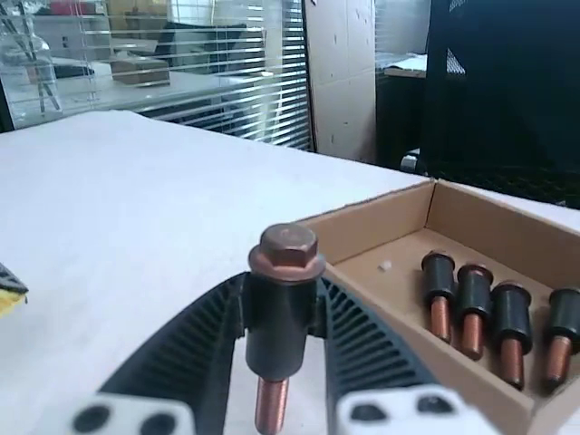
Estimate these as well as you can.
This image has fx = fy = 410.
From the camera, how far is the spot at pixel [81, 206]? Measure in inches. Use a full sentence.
The spot at pixel [81, 206] appears at a camera distance of 15.9in.
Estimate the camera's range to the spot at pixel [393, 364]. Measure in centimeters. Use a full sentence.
The distance from the camera to the spot at pixel [393, 364] is 9.0cm.
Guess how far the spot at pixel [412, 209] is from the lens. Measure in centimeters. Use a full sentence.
The spot at pixel [412, 209] lies at roughly 32.6cm from the camera.
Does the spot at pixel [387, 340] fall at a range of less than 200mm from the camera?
Yes
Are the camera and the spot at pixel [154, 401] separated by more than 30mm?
Yes
